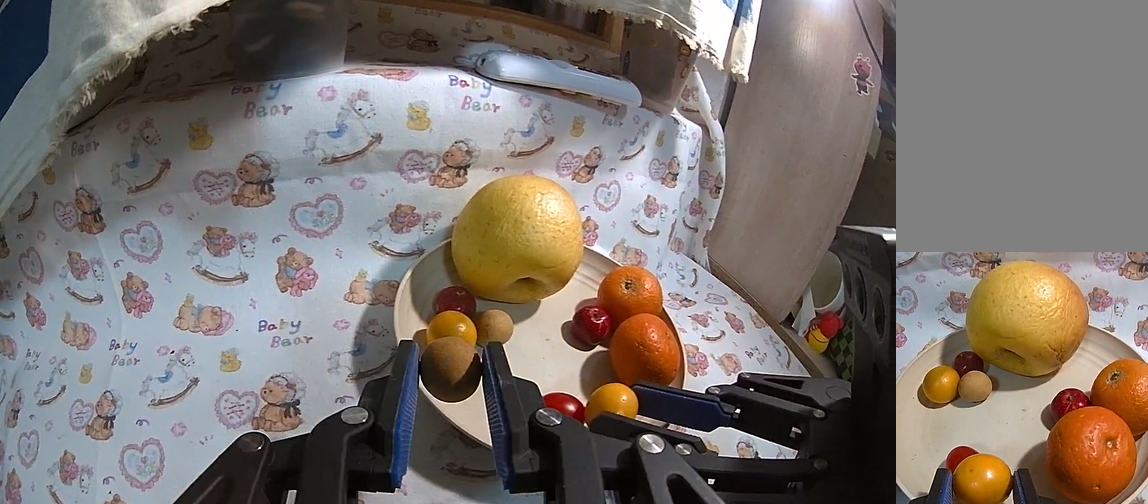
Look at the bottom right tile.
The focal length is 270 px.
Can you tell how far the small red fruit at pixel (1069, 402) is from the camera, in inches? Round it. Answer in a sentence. Seen from the camera, the small red fruit at pixel (1069, 402) lies at a depth of 6 in.
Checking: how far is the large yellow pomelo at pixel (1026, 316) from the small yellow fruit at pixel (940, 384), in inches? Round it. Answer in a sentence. The distance from the large yellow pomelo at pixel (1026, 316) to the small yellow fruit at pixel (940, 384) is 3 in.
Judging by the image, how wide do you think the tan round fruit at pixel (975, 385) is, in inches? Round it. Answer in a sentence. Edge to edge, the tan round fruit at pixel (975, 385) spans 1 in.
